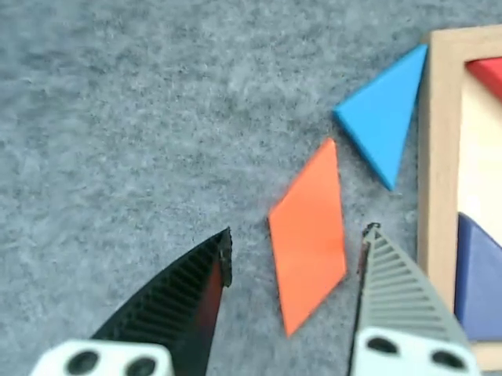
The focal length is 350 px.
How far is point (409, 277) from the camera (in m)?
0.095
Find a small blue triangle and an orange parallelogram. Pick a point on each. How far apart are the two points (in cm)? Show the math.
Small blue triangle: pixel (375, 113), depth ≈ 11.5 cm
Orange parallelogram: pixel (306, 222), depth ≈ 12.9 cm
Difference across the image ≈ 4.2 cm
Depth difference = 12.9 - 11.5 = 1.4 cm
Total distance = √(difference across the image² + depth difference²) = √(4.2² + 1.4²) = 4.4 cm
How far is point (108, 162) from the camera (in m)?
0.131
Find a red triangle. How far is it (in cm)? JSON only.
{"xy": [487, 70], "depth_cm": 11.1}
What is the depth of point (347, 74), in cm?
12.2
